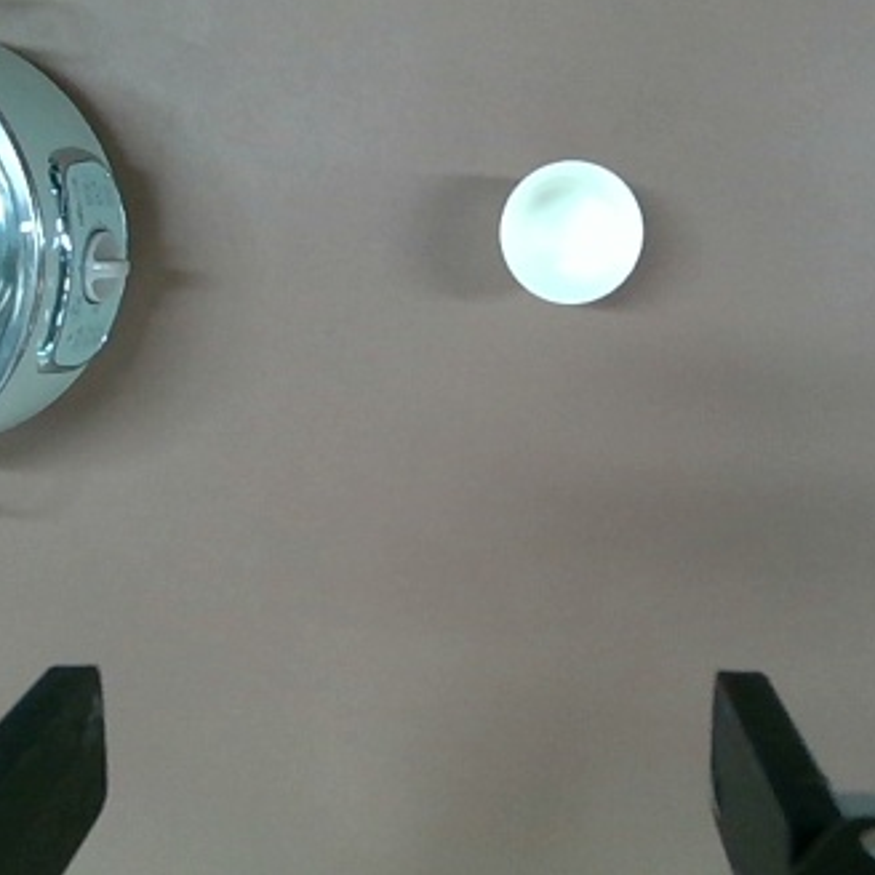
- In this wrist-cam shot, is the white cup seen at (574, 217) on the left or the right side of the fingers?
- Right.
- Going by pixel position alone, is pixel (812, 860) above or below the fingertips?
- Below.
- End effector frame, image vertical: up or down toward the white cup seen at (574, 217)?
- Up.
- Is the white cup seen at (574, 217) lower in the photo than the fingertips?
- No.
